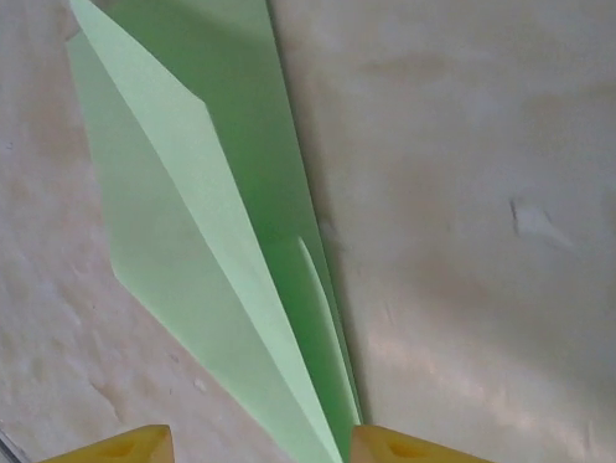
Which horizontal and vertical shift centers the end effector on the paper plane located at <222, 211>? left by 1.2 centimetres, then up by 1.9 centimetres
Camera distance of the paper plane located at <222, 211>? approx. 16.1 centimetres
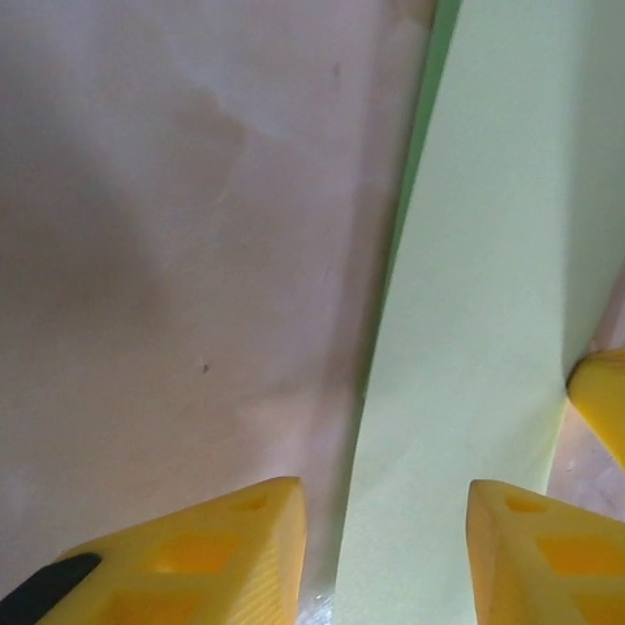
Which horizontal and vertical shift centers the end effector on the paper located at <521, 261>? right by 3.4 centimetres, then up by 2.7 centimetres
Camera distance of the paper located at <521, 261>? approx. 13.1 centimetres
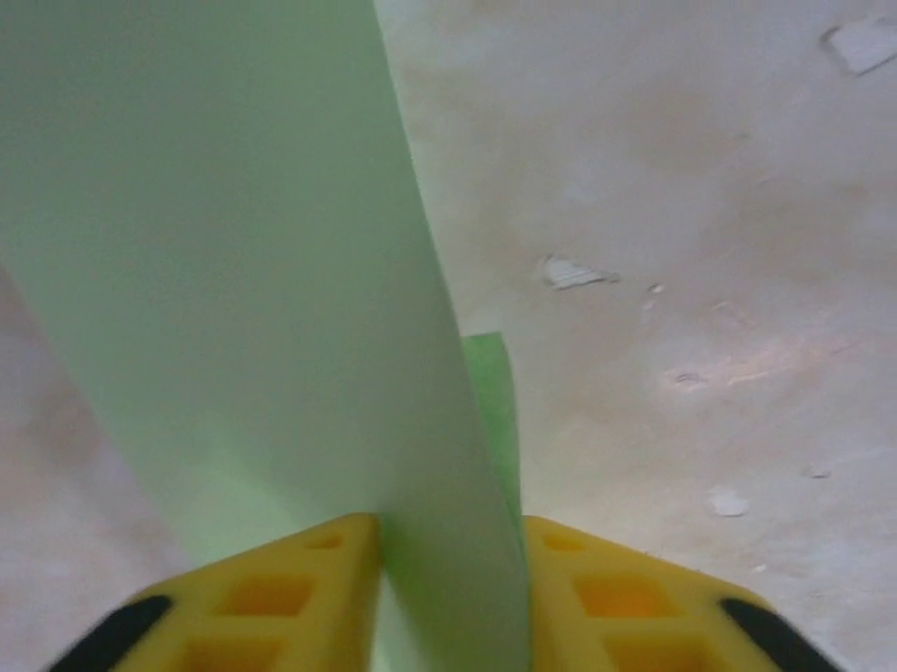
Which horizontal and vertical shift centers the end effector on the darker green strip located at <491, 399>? right by 0.9 centimetres, then up by 1.7 centimetres
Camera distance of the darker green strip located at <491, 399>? approx. 10.3 centimetres
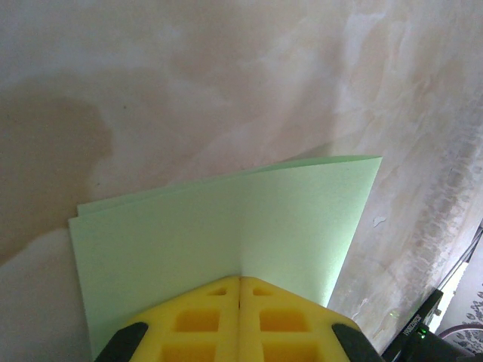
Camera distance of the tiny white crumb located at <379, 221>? approx. 15.9 centimetres
